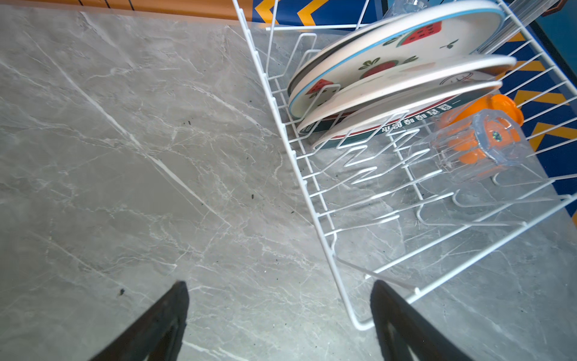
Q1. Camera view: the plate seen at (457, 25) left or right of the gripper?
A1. right

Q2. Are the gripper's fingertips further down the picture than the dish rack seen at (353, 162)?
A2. yes

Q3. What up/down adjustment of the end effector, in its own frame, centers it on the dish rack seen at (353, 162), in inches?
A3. 1.3 down

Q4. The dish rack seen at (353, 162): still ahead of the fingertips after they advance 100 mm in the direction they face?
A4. yes

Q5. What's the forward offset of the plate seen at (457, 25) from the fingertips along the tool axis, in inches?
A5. 5.7

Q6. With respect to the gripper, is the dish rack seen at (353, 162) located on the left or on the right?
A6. right

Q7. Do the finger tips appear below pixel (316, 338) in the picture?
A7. no

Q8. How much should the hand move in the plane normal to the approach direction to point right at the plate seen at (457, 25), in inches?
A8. 6.1 right and 4.7 up

